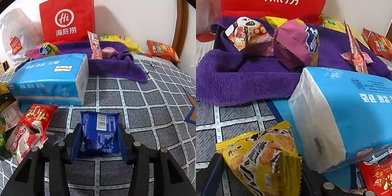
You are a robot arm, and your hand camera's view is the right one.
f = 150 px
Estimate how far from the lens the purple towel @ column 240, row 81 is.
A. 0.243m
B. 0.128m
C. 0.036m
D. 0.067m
B
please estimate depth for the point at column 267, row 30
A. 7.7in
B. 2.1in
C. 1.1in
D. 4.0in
A
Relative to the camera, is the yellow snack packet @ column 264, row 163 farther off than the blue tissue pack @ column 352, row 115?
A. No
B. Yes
A
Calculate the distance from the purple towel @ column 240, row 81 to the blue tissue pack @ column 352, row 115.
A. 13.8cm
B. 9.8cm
B
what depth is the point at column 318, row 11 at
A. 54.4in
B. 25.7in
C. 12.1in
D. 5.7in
C
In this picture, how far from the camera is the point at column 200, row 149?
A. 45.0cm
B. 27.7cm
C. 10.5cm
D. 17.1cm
C
